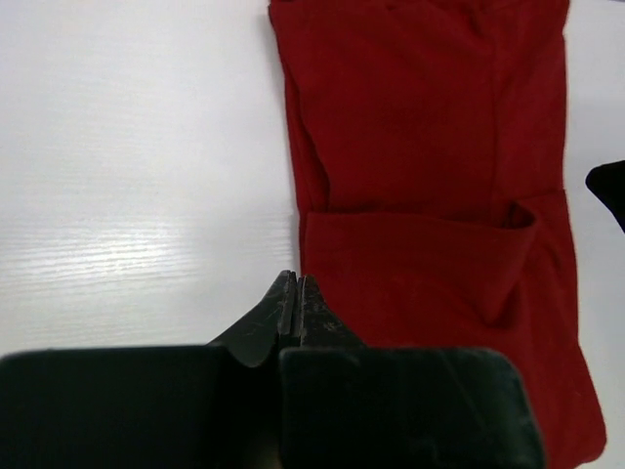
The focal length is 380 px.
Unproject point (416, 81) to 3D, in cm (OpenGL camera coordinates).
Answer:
(7.4, 11.6, -27.8)

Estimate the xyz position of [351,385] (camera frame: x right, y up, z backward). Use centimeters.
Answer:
(0.3, -1.2, -3.2)

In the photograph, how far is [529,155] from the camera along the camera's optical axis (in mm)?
301

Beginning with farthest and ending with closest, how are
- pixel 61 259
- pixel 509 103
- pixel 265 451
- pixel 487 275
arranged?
1. pixel 509 103
2. pixel 487 275
3. pixel 61 259
4. pixel 265 451

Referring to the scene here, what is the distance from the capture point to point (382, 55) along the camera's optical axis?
0.887 feet

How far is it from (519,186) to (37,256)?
334 millimetres

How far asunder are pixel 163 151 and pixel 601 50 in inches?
14.72

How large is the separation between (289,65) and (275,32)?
23mm

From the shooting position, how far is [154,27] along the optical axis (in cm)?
23.8

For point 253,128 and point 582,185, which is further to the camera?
point 582,185

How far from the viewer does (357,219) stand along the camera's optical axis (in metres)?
0.259

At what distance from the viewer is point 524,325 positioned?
28.0 cm

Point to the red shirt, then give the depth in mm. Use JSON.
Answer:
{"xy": [430, 147], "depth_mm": 280}

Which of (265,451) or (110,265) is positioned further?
(110,265)

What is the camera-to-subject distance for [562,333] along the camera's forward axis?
0.976 feet

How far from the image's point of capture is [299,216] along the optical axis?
0.255 metres

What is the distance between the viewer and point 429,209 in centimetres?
27.6

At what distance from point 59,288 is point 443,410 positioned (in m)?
0.251
